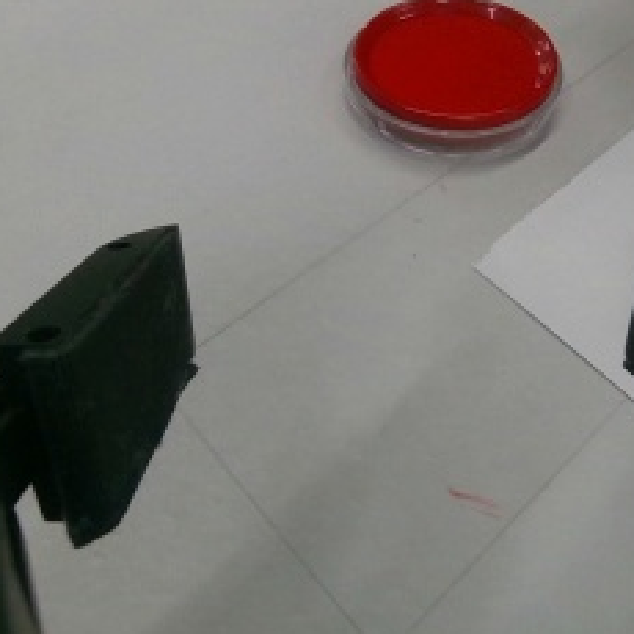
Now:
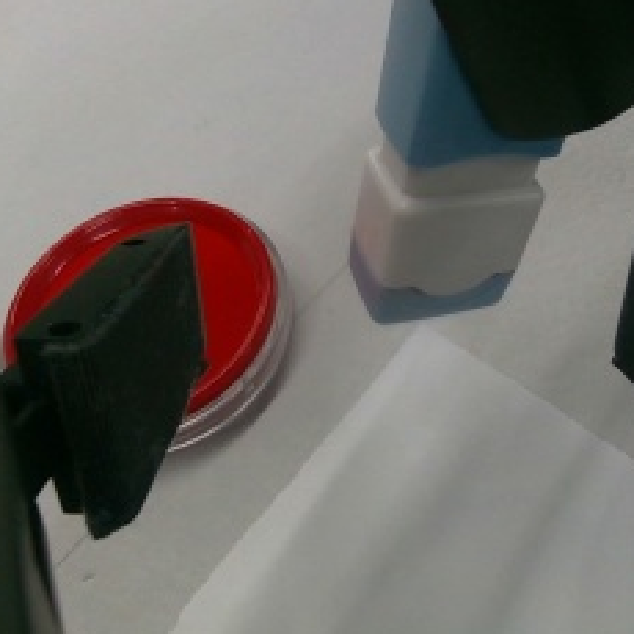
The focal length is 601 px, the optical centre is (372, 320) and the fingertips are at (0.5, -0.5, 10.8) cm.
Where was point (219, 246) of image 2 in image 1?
[505, 32]
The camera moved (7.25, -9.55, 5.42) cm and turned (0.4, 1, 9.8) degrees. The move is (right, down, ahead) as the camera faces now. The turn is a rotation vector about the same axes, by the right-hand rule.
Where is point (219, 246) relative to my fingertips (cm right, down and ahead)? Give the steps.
Same point in image 1: (505, 32)
Lens distortion: small
Corrected for the turn = (505, 32) rotated by (-0.4, -1, -9.8) degrees = (443, 21)
Shift in y = 21 - 246 = -225 px
Pixels from centre = 21 - 320 = -299 px
Depth = (focal length * move down - pixels from centre * move ahead) / shift = (601 * (-9.55) - (-299) * 5.42) / (-225) = (-5739.55 - (-1620.58)) / (-225) = -4118.97 / (-225) = 18.3 cm
Right of the camera = (x - centre x) * depth / focal length = (219 - 372) * 18.3 / 601 = -4.7 cm
Down from the camera = (y - centre y) * depth / focal length = (246 - 320) * 18.3 / 601 = -2.3 cm
From the fingertips = (right, down, depth) - fingertips = (-4.7, -2.3, 18.3) - (0.5, -0.5, 10.8) = (-5.2, -1.8, 7.5) cm
Between the fingers? no
